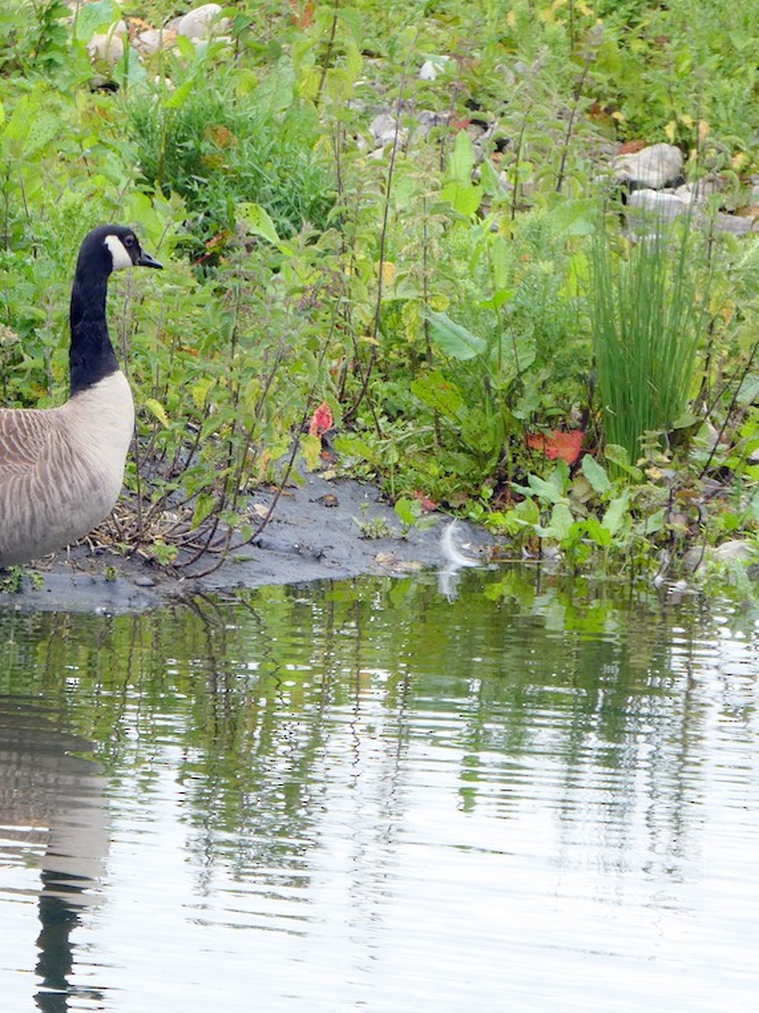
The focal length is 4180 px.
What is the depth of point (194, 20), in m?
27.48
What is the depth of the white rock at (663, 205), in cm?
2415.6
